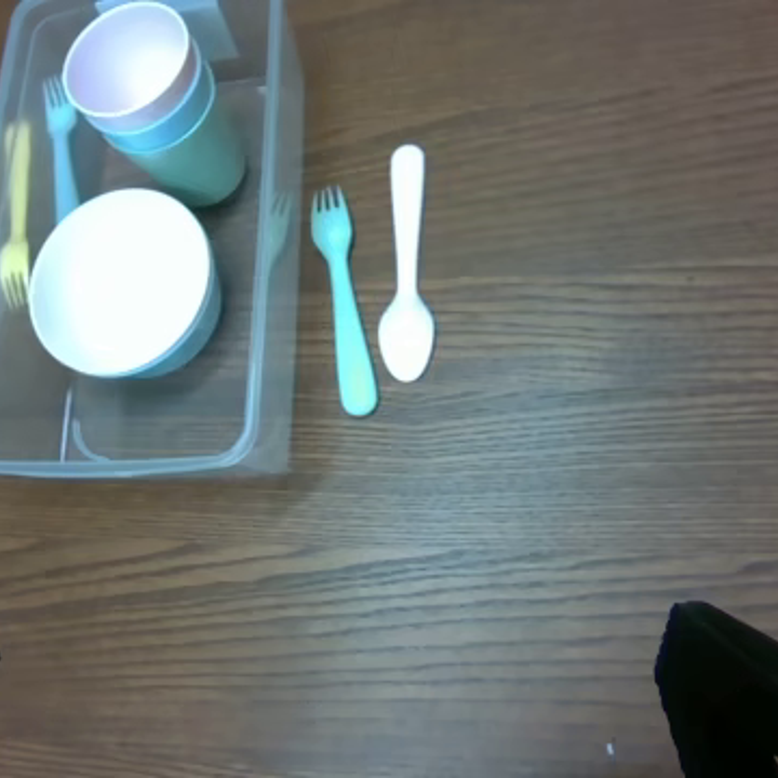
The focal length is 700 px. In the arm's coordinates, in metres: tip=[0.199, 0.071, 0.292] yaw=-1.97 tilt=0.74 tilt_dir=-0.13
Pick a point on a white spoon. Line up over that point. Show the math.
White spoon: at (405, 323)
Where the gripper would land: (450, 600)
Gap right in the image ≈ -0.020 m
Gap up in the image ≈ 0.161 m
Image right, in the arm's axes = (cos(yaw), sin(yaw)) = (cos(-1.97), sin(-1.97)) = (-0.389, -0.921)
Image up, in the arm's axes = (-sin(yaw), cos(yaw)) = (0.921, -0.389)
Move = gap right · image right + gap up · image up = -0.020 · (-0.389, -0.921) + 0.161 · (0.921, -0.389) = (0.156, -0.044) m
Target = tip + move = (0.199, 0.071) + (0.156, -0.044) = (0.355, 0.027) m
Distance to move = √(0.156² + (-0.044)²) = 0.162 m
Lined up to begin with (within 0.02 m)? 0.162 ≥ 0.02, so no
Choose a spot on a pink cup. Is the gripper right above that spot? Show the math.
Pink cup: at (132, 55)
Where the gripper would land: (450, 600)
Gap right in the image ≈ -0.157 m
Gap up in the image ≈ 0.293 m
Image right, in the arm's axes = (cos(yaw), sin(yaw)) = (cos(-1.97), sin(-1.97)) = (-0.389, -0.921)
Image up, in the arm's axes = (-sin(yaw), cos(yaw)) = (0.921, -0.389)
Move = gap right · image right + gap up · image up = -0.157 · (-0.389, -0.921) + 0.293 · (0.921, -0.389) = (0.331, 0.031) m
Target = tip + move = (0.199, 0.071) + (0.331, 0.031) = (0.530, 0.102) m
Distance to move = √(0.331² + 0.031²) = 0.332 m
Lined up (within 0.02 m)? 0.332 ≥ 0.02, so no
